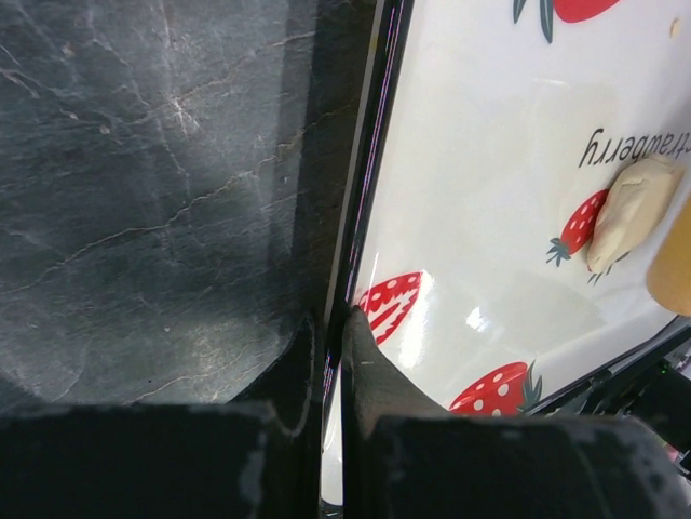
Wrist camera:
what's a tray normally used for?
holding or carrying food and other items

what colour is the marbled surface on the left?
it's dark grey with thin, lighter veins.

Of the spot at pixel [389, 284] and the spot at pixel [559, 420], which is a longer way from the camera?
spot at pixel [389, 284]

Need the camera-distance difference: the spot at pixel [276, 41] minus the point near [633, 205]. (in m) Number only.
-0.119

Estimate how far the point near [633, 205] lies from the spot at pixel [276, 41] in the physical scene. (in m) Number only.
0.192

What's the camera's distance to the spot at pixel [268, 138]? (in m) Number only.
0.110

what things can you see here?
there's a white tray with a strawberry print, a pale beige lump, part of a rounded tan object, a dark marbled surface and the black gripper fingers.

